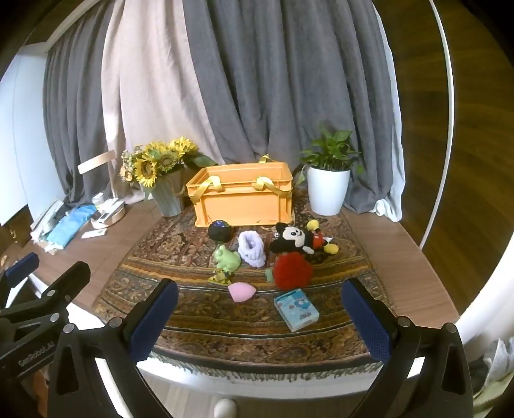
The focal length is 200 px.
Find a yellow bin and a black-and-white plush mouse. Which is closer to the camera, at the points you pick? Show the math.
Yellow bin: pixel (252, 193), depth ≈ 52.9 cm
Black-and-white plush mouse: pixel (291, 238), depth ≈ 45.1 cm
Depths: 45.1 < 52.9
Answer: black-and-white plush mouse
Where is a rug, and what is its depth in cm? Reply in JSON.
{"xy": [211, 332], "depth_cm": 29.6}
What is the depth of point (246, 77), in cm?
53.7
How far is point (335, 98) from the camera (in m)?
0.504
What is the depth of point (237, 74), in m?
0.534
